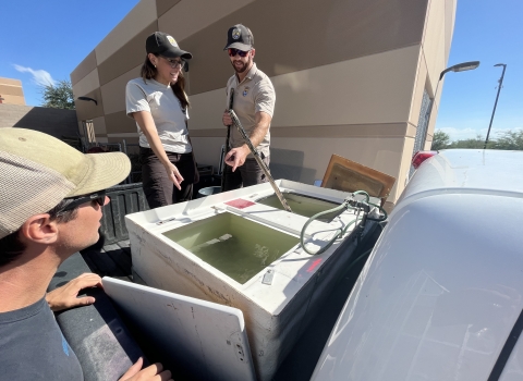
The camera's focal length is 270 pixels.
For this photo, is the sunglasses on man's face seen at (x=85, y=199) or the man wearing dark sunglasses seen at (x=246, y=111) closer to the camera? the sunglasses on man's face
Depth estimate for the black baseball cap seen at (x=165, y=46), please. 1.37 meters
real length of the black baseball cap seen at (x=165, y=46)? 0.24 meters
